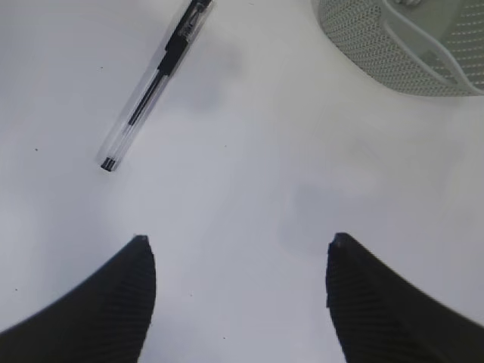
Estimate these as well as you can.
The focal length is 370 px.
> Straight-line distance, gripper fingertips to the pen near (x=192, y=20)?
213 mm
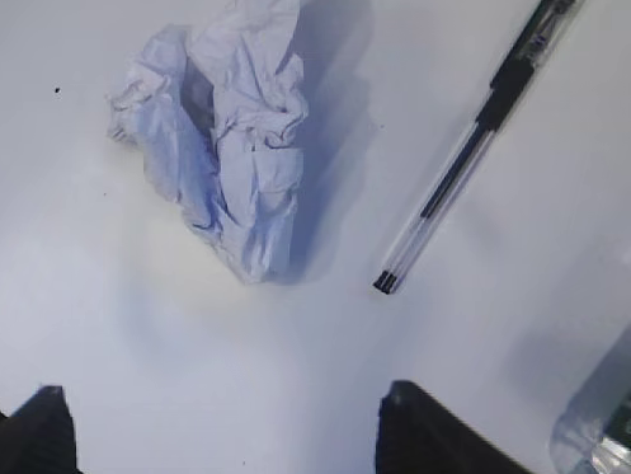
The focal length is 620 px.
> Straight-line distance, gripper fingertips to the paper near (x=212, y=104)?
188 mm
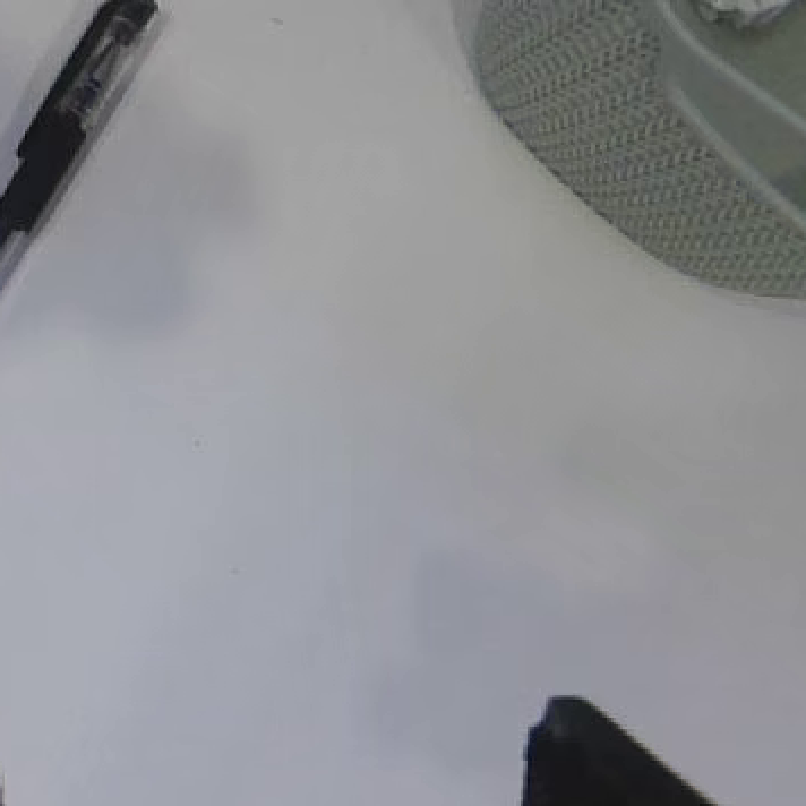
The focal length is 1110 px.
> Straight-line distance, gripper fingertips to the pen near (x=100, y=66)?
214 mm
